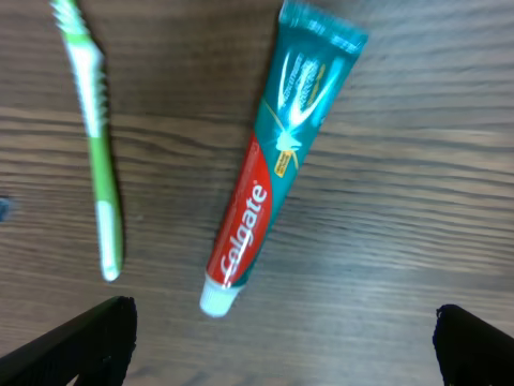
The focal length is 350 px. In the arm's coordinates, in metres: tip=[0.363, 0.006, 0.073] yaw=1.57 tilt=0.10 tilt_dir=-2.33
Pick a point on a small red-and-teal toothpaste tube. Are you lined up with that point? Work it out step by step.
Small red-and-teal toothpaste tube: pixel (319, 43)
Spot straight below the gripper: (294, 201)
Error right in the image ≈ 0.009 m
Error up in the image ≈ 0.070 m
Image right, in the arm's axes = (cos(yaw), sin(yaw)) = (cos(1.57), sin(1.57)) = (0.001, 1.000)
Image up, in the arm's axes = (-sin(yaw), cos(yaw)) = (-1.000, 0.001)
Move = error right × image right + error up × image up = 0.009 × (0.001, 1.000) + 0.070 × (-1.000, 0.001) = (-0.070, 0.009) m
Goal = tip + move = (0.363, 0.006) + (-0.070, 0.009) = (0.293, 0.015) m
Length of the move = √((-0.070)² + 0.009²) = 0.071 m
Lined up (within 0.02 m)? 0.071 ≥ 0.02, so no
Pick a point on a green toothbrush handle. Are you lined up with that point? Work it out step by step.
Green toothbrush handle: pixel (107, 208)
Spot straight below the gripper: (294, 201)
Error right in the image ≈ -0.089 m
Error up in the image ≈ -0.003 m
Image right, in the arm's axes = (cos(yaw), sin(yaw)) = (cos(1.57), sin(1.57)) = (0.001, 1.000)
Image up, in the arm's axes = (-sin(yaw), cos(yaw)) = (-1.000, 0.001)
Move = error right × image right + error up × image up = -0.089 × (0.001, 1.000) + (-0.003) × (-1.000, 0.001) = (0.003, -0.089) m
Goal = tip + move = (0.363, 0.006) + (0.003, -0.089) = (0.366, -0.083) m
Length of the move = √(0.003² + (-0.089)²) = 0.089 m
Lined up (within 0.02 m)? 0.089 ≥ 0.02, so no
